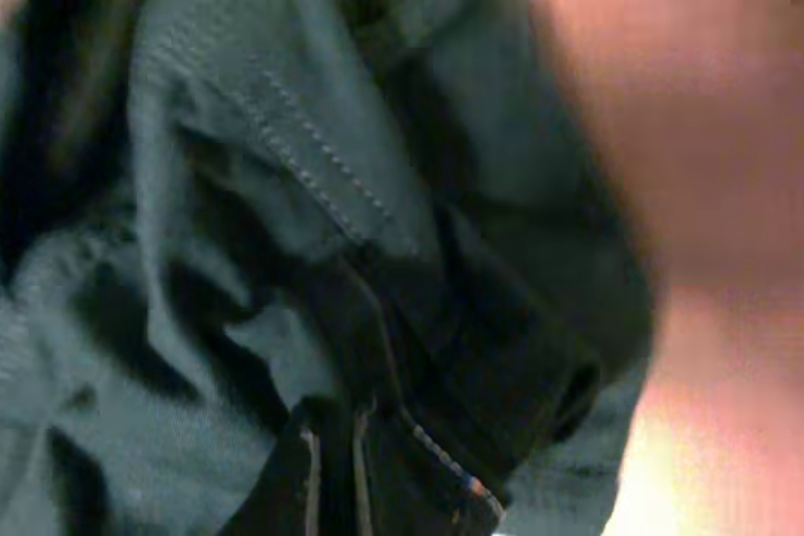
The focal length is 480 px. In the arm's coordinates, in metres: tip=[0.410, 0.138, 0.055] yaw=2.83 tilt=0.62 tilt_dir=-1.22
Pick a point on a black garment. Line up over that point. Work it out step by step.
Black garment: at (256, 305)
Where the gripper would land: (409, 388)
Offset right in the picture ~ -0.039 m
Offset up in the picture ~ 0.025 m
Picture right, in the arm's axes = (cos(yaw), sin(yaw)) = (cos(2.83), sin(2.83)) = (-0.952, 0.307)
Picture up, in the arm's axes = (-sin(yaw), cos(yaw)) = (-0.307, -0.952)
Move = offset right * picture right + offset up * picture up = -0.039 * (-0.952, 0.307) + 0.025 * (-0.307, -0.952) = (0.029, -0.036) m
Target = tip + move = (0.410, 0.138) + (0.029, -0.036) = (0.439, 0.102) m
Distance to move = sqrt(0.029**2 + (-0.036)**2) = 0.046 m
Lined up already (within 0.02 m)? 0.046 >= 0.02, so no
